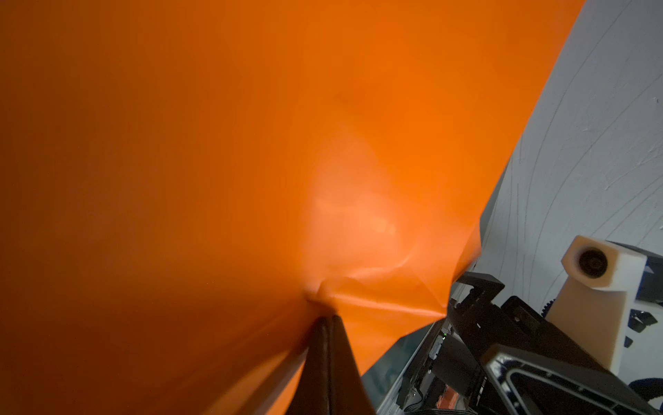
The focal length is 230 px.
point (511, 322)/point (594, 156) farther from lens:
Point (594, 156).
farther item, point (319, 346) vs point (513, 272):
Point (513, 272).
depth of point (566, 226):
455 mm.
